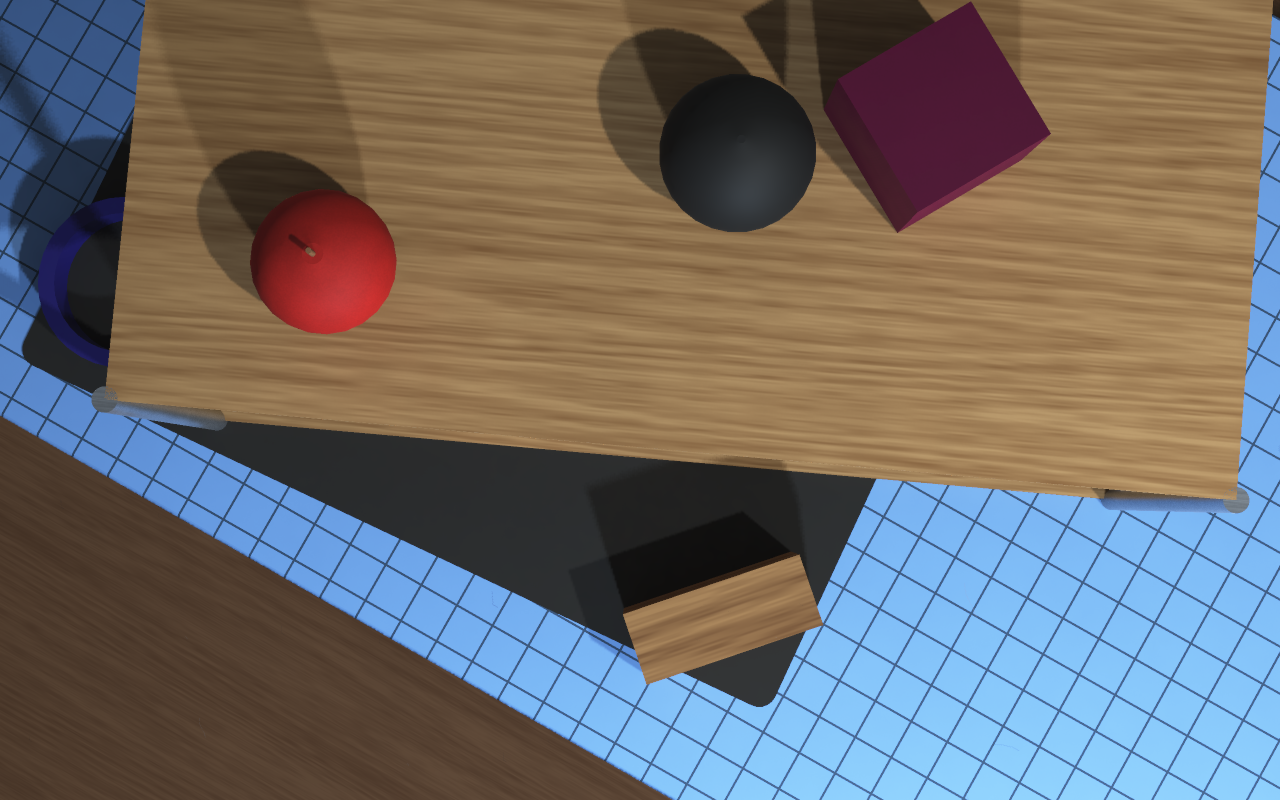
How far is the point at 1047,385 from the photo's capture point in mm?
863

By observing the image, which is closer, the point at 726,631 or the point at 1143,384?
the point at 1143,384

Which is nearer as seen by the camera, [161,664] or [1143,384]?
[1143,384]

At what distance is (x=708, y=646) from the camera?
102.8cm

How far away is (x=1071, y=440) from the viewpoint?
2.826ft

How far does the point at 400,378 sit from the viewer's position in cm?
86.3

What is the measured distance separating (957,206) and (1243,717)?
0.39 m

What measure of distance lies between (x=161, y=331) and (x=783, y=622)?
361mm

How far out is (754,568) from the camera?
104.2 centimetres

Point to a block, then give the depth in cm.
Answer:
(934, 117), 80.4 cm

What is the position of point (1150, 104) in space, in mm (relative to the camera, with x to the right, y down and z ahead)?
(226, -131, 869)

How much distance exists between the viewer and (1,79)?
1.10 metres

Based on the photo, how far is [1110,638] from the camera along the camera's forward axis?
3.563 feet

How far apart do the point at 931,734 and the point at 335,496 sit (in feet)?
1.16

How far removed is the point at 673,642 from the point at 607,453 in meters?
0.12

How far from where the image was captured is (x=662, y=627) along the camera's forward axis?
102.8cm

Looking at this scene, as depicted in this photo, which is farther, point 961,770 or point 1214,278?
point 961,770

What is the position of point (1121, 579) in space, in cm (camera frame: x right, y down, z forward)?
(26.6, 9.9, 108.8)
